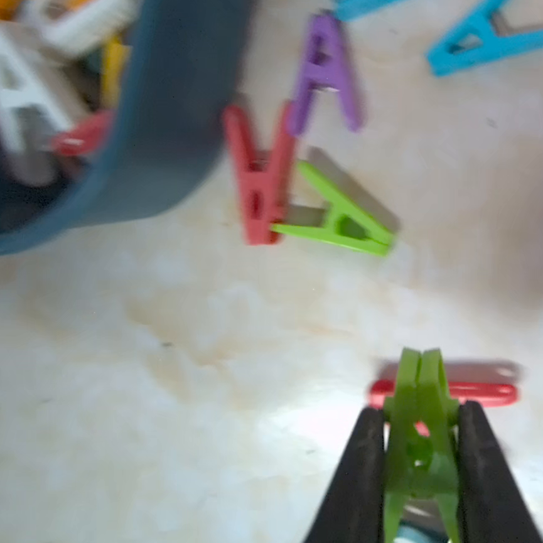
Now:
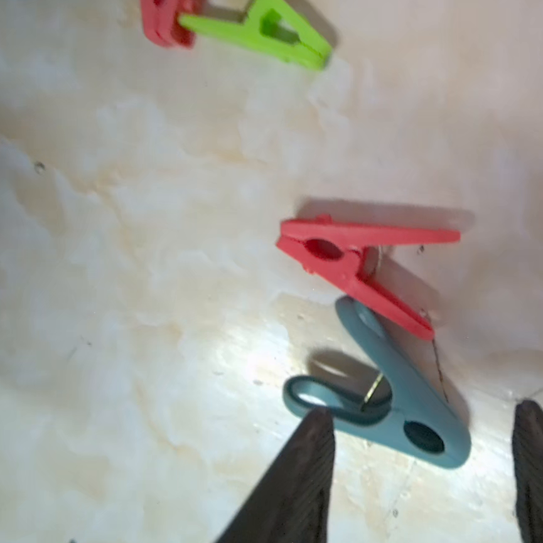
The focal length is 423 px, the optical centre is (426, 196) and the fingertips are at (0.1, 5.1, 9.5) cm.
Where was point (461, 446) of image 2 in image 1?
out of view
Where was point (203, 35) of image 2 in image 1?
[290, 234]
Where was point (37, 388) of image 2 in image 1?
[175, 534]
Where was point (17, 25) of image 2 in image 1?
[142, 232]
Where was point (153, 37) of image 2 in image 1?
[251, 241]
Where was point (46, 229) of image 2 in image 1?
[175, 398]
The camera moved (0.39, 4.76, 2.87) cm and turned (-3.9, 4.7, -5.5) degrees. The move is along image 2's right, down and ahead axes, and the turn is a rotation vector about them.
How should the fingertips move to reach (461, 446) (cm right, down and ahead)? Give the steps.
Match in image 1: out of view, so can't triangulate
Estimated depth ≈ 12.9 cm
Right of the camera ≈ 1.1 cm
Down from the camera ≈ 7.1 cm
Offset = (right, down, depth) - fingertips = (1.1, 7.1, 12.9) - (0.1, 5.1, 9.5) = (1.0, 2.0, 3.4) cm
Between the fingers? no
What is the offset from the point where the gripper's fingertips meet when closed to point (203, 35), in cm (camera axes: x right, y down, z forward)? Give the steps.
Match in image 1: (290, 234)
Lens distortion: small, but non-square pixels can throw off triangulation
Estimated depth ≈ 14.8 cm
Right of the camera ≈ -7.8 cm
Down from the camera ≈ -5.3 cm
Offset = (right, down, depth) - fingertips = (-7.8, -5.3, 14.8) - (0.1, 5.1, 9.5) = (-7.9, -10.4, 5.3) cm
Between the fingers? no
